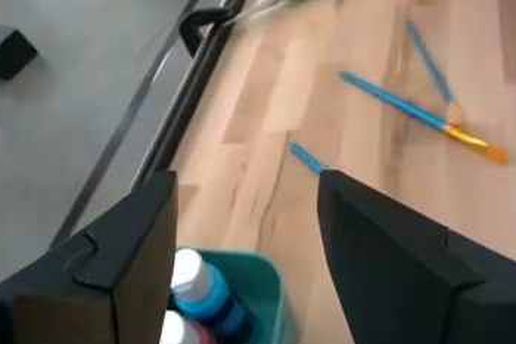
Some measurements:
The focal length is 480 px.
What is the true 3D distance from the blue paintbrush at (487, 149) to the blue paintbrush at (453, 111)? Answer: 2.0 inches
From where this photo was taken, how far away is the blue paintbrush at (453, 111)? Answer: 16.2 inches
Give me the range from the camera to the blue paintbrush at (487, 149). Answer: 14.6 inches
